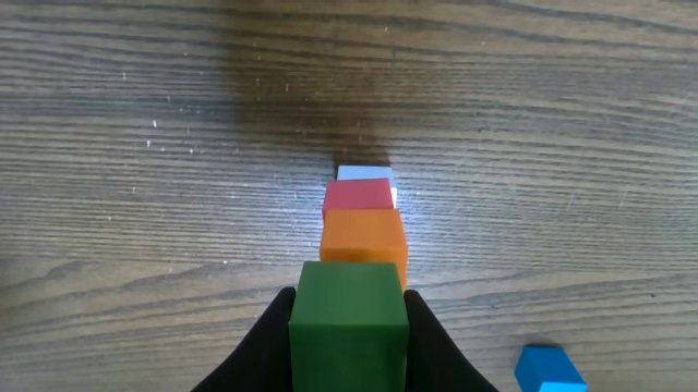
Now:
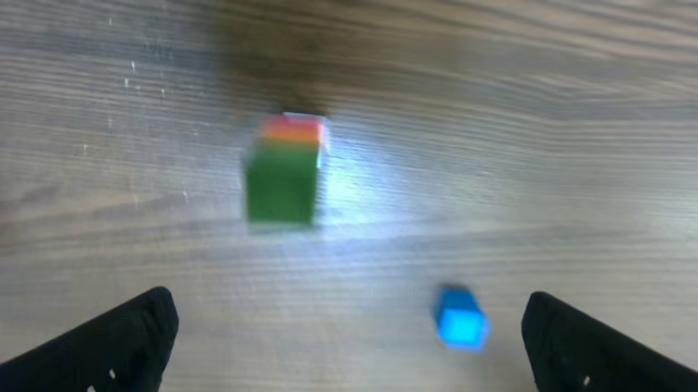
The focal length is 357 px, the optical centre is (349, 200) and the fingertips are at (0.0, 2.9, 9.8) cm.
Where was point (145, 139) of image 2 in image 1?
[176, 206]
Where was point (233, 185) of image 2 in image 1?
[281, 251]
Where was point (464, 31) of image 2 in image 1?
[569, 49]
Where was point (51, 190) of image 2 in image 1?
[78, 265]
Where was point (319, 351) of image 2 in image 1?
out of view
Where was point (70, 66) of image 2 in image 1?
[84, 132]
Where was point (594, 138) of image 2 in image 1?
out of view
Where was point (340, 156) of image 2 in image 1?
[408, 211]
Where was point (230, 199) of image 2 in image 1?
[277, 266]
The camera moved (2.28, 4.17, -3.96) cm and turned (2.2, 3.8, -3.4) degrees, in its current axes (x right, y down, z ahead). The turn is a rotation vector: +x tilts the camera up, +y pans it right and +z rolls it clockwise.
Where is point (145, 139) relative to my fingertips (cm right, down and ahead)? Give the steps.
Match in image 1: (176, 206)
Lens distortion: small
Corrected for the turn = (176, 206) rotated by (-2.2, -3.8, 3.4) degrees = (145, 209)
Shift in y = 209 - 139 = 70 px
Pixels from centre = 209 - 200 = 9 px
Depth = (focal length × move down - pixels from centre × move ahead) / shift = (357 × 4.17 - 9 × (-3.96)) / 70 = (1488.69 - (-35.64)) / 70 = 1524.33 / 70 = 21.8 cm
Right of the camera = (x - centre x) × depth / focal length = (145 - 349) × 21.8 / 357 = -12.5 cm
Down from the camera = (y - centre y) × depth / focal length = (139 - 200) × 21.8 / 357 = -3.7 cm
From the fingertips = (right, down, depth) - fingertips = (-12.5, -3.7, 21.8) - (0.0, 2.9, 9.8) = (-12.5, -6.6, 12.0) cm
If I closed now, would that point be between the fingertips? no
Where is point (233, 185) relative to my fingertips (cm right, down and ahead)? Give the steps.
Match in image 1: (281, 251)
Lens distortion: small
Corrected for the turn = (281, 251) rotated by (-2.2, -3.8, 3.4) degrees = (252, 261)
Shift in y = 261 - 185 = 76 px
Pixels from centre = 261 - 200 = 61 px
Depth = (focal length × move down - pixels from centre × move ahead) / shift = (357 × 4.17 - 61 × (-3.96)) / 76 = (1488.69 - (-241.56)) / 76 = 1730.25 / 76 = 22.8 cm
Right of the camera = (x - centre x) × depth / focal length = (233 - 349) × 22.8 / 357 = -7.4 cm
Down from the camera = (y - centre y) × depth / focal length = (185 - 200) × 22.8 / 357 = -1.0 cm
From the fingertips = (right, down, depth) - fingertips = (-7.4, -1.0, 22.8) - (0.0, 2.9, 9.8) = (-7.4, -3.9, 13.0) cm
If I closed now, would that point be between the fingertips? no
